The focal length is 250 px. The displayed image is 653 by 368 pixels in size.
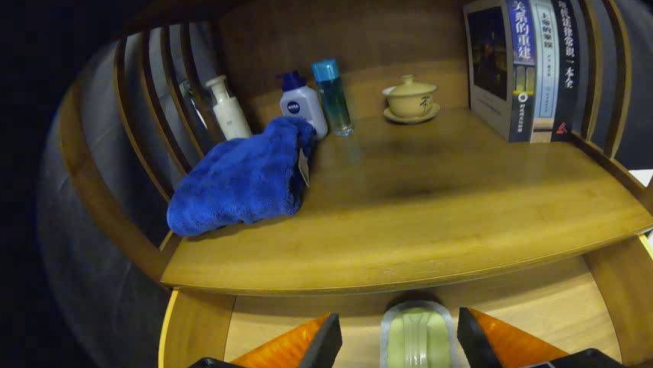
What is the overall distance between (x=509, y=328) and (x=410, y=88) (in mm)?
353

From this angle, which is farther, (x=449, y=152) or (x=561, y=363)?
(x=449, y=152)

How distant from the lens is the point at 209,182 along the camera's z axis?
0.26 metres

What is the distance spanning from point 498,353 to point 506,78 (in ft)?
1.05

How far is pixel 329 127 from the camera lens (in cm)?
43.7

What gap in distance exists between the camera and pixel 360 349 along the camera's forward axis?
21.3 centimetres

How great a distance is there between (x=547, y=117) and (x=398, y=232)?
0.854 ft

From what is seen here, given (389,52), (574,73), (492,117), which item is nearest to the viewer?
(574,73)

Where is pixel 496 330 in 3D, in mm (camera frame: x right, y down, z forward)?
(78, 81, 79)

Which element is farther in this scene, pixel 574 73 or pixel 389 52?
pixel 389 52

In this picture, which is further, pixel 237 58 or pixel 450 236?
pixel 237 58

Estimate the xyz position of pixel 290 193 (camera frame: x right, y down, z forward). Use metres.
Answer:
(-0.035, 0.009, 0.235)

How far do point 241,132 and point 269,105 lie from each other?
10.2 cm

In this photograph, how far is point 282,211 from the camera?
242 mm

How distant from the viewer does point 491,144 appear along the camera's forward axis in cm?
26.5

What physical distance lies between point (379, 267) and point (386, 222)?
0.05 m

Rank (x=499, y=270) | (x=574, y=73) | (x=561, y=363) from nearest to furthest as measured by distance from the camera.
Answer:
(x=561, y=363)
(x=499, y=270)
(x=574, y=73)

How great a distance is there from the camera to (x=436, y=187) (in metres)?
0.22

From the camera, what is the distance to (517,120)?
232mm

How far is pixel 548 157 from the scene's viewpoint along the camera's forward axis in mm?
208

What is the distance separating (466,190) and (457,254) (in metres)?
0.08

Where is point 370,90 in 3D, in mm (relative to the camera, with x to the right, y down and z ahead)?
(66, -194, 415)

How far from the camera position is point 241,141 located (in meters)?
0.36
